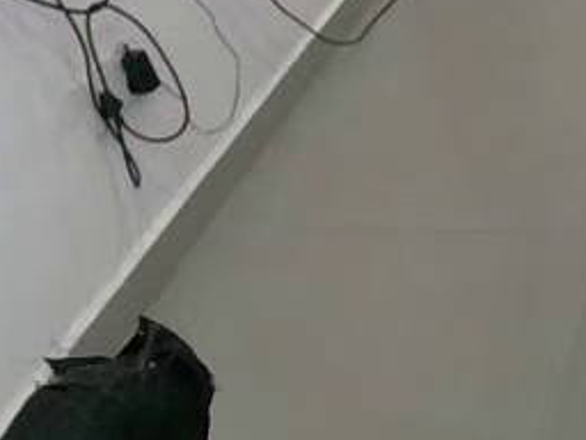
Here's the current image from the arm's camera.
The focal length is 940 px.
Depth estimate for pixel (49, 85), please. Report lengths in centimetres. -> 135.7 cm
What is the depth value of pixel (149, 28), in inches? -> 60.0 in
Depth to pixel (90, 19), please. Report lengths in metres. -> 1.417 m
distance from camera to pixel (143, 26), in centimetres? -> 150.8 cm
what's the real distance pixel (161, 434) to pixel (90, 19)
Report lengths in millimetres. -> 1388 mm
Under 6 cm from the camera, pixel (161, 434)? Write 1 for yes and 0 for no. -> 0
